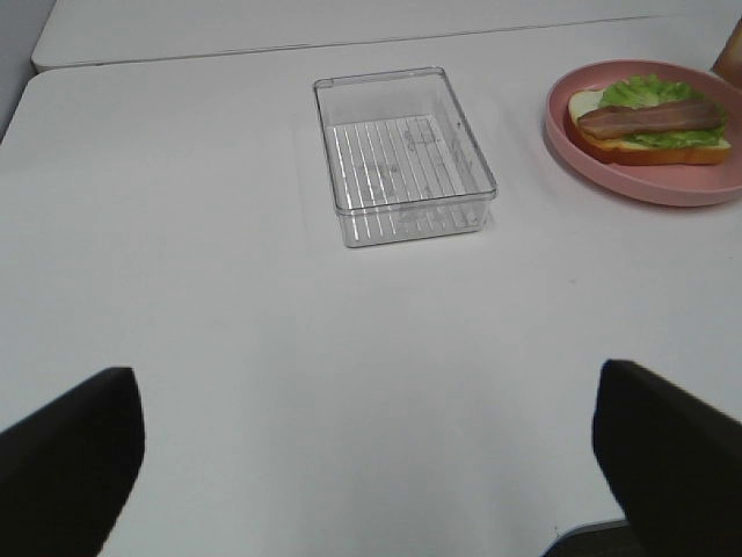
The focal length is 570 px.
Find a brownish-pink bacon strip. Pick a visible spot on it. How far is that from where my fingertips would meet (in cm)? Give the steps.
Where the fingertips would meet: at (368, 403), depth ≈ 12.1 cm
Brownish-pink bacon strip: at (609, 122), depth ≈ 53.9 cm
Forward = object depth - fingertip depth = 53.9 - 12.1 = 41.8 cm
Right of the fingertips ≈ 22.5 cm
Down from the fingertips ≈ -15.4 cm
Distance = √(forward² + right² + down²) = √(41.8² + 22.5² + (-15.4)²) = 49.9 cm
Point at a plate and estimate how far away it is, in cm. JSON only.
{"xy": [674, 185], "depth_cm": 52.5}
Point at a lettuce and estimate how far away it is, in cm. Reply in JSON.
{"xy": [638, 92], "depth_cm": 58.2}
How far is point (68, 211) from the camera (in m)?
0.52
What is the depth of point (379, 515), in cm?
34.3
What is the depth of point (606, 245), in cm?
48.5
